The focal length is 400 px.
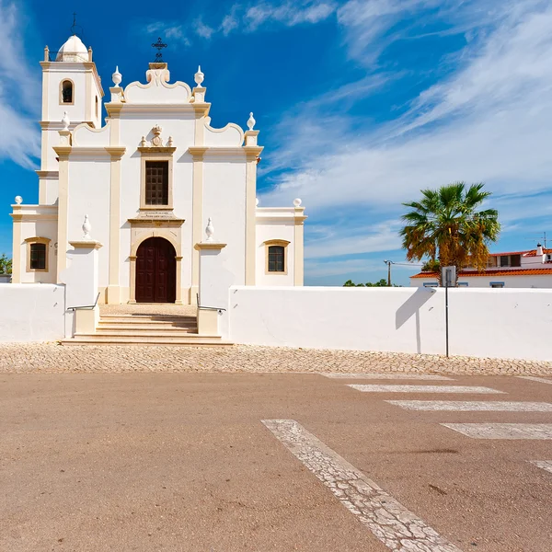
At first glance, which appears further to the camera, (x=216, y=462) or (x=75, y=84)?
(x=75, y=84)

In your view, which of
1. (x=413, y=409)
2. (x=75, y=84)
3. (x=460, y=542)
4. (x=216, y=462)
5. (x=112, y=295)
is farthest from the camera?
(x=75, y=84)

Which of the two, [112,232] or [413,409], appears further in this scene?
[112,232]

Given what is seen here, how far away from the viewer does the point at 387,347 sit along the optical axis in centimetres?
1071

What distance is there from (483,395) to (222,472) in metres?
4.85

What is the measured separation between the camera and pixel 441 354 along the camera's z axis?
10500 mm

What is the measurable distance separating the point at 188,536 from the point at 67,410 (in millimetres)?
3304

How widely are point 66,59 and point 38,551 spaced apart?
30358 mm

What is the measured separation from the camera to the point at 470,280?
29.5m

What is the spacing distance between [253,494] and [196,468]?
653 millimetres

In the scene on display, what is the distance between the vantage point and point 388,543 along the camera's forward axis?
94.1 inches

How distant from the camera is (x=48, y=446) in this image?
3.82 metres

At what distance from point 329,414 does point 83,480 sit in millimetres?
2907

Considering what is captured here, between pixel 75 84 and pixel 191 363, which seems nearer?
pixel 191 363

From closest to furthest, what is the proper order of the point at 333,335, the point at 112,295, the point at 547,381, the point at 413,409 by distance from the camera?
the point at 413,409, the point at 547,381, the point at 333,335, the point at 112,295

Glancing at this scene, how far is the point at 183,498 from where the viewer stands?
2900 millimetres

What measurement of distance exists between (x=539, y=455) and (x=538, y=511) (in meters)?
1.22

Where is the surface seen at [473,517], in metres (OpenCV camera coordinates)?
(1.34, 1.64, 2.71)

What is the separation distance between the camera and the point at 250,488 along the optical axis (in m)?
3.05

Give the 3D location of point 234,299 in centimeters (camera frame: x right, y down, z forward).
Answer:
(-116, 65, 1105)

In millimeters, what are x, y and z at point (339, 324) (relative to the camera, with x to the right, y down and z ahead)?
(1727, 1304, 10781)

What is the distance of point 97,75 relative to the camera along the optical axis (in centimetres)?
2547

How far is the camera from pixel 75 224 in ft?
59.1
